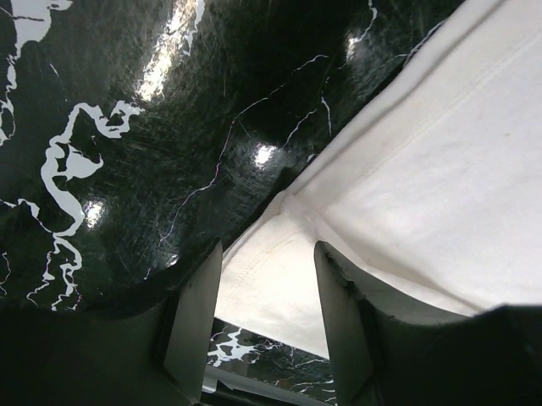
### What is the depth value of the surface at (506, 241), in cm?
about 17.5 cm

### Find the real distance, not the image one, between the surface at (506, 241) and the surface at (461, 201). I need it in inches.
about 1.7 in

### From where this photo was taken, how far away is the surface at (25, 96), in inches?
about 5.2 in

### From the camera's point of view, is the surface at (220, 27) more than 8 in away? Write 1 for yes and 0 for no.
0

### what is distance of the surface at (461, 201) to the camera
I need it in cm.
about 15.9 cm

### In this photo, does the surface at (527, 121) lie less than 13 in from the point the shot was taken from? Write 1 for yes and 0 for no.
1

